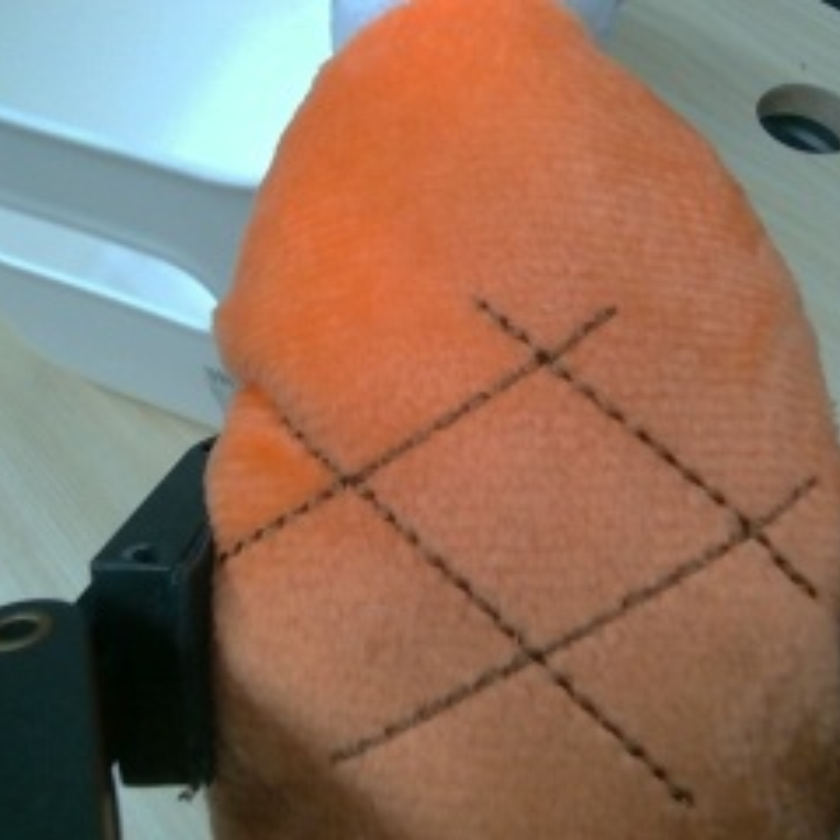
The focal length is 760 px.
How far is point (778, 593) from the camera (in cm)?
6.6
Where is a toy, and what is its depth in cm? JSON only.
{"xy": [530, 456], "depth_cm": 6.7}
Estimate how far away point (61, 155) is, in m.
0.155
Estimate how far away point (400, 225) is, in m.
0.072
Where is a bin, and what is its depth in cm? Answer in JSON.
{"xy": [40, 194], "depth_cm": 17.1}
